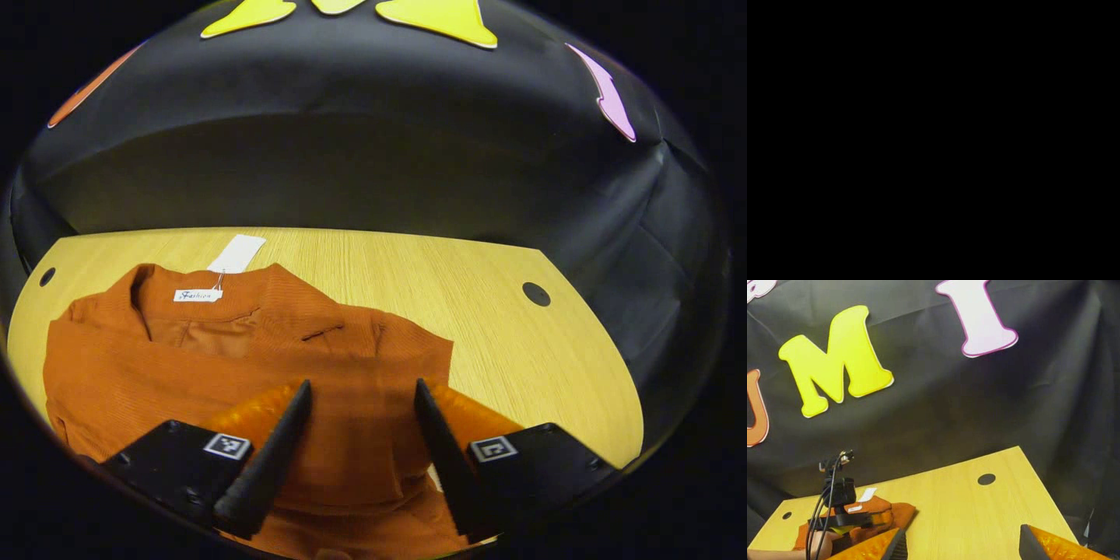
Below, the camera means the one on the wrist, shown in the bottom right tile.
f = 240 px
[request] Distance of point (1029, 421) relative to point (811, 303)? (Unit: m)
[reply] about 0.902 m
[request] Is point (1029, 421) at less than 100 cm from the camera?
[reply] yes
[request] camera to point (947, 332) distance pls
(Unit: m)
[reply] about 0.662 m
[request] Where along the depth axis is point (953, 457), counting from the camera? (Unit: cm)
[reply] about 81.0 cm
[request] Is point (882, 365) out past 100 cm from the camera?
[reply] no
